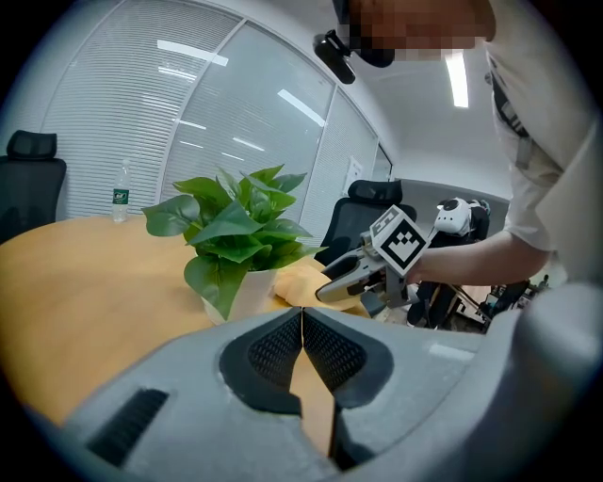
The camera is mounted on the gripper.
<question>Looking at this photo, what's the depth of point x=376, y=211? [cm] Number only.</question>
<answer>75.7</answer>
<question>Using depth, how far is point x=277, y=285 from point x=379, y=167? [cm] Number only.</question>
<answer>278.1</answer>
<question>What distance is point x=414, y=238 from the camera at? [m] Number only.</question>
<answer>0.173</answer>
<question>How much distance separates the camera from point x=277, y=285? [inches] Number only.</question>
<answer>10.3</answer>
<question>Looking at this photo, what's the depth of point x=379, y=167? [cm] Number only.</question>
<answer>221.7</answer>
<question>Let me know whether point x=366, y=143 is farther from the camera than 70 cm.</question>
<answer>yes</answer>
